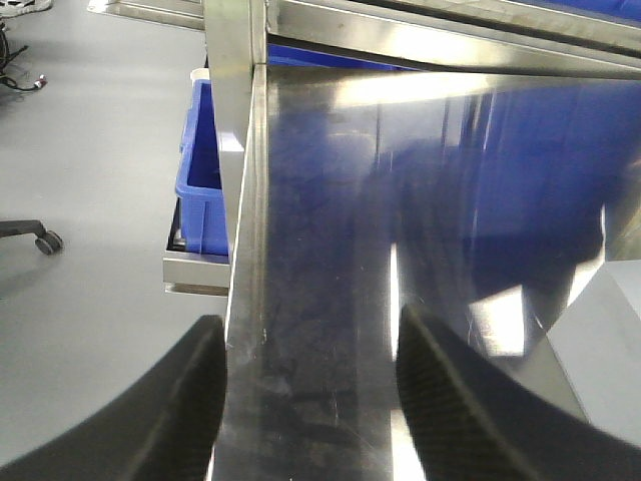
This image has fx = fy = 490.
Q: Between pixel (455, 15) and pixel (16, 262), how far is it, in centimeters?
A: 121.5
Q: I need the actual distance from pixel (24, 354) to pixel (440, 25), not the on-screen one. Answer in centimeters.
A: 109.6
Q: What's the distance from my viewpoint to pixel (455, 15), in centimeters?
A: 57.1
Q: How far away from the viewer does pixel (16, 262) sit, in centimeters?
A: 128.5
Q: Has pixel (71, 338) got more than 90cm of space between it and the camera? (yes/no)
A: Yes
